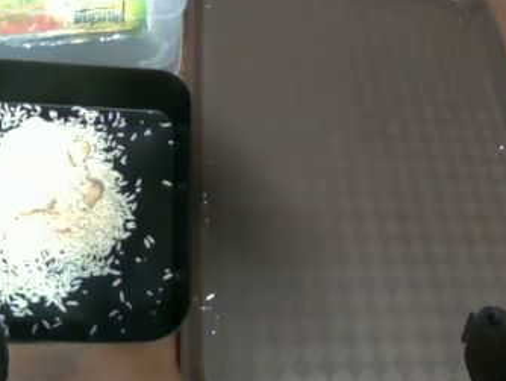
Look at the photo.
how far do I still have to push forward to be even with the dark brown serving tray at (382, 226)
Report lengths in mm. Number only.
Answer:
242
Relative to the hand, does the dark brown serving tray at (382, 226) fall on the left or right?
Answer:
right
